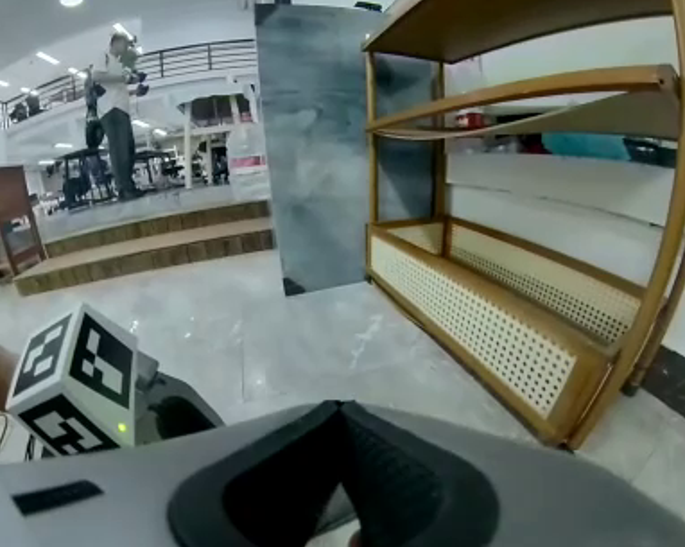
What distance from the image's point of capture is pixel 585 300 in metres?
0.450

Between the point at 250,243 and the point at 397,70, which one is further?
the point at 250,243

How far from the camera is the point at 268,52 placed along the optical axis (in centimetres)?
55.4

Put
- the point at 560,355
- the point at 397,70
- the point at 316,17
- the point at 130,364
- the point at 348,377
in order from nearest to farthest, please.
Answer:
the point at 130,364 → the point at 560,355 → the point at 348,377 → the point at 316,17 → the point at 397,70

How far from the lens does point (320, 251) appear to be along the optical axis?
31.12 inches

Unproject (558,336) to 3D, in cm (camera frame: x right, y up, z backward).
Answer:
(25.6, -7.6, -26.9)

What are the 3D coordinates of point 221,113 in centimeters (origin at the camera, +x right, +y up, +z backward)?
(-96.0, 126.5, -185.1)

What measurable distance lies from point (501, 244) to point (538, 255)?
11.8 centimetres

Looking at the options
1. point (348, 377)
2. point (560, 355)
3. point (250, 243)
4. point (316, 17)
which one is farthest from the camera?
point (250, 243)

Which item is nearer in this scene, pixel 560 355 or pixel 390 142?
pixel 560 355

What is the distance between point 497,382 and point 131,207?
2.168 metres

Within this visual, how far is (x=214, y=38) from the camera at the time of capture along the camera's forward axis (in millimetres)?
4960

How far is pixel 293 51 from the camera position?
1.867ft

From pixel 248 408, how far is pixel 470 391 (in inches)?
15.28

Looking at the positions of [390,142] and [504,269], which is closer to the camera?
[504,269]

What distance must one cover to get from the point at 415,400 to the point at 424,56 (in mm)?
849

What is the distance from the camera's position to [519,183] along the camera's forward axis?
0.571m

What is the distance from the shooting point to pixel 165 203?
5.257ft

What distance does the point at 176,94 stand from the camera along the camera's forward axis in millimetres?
1552

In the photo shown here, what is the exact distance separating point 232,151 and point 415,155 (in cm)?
120.3

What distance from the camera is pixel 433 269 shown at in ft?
1.643

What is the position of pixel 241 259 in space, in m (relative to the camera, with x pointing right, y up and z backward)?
(-0.455, 0.064, -1.170)

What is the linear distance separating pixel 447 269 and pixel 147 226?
62.21 inches
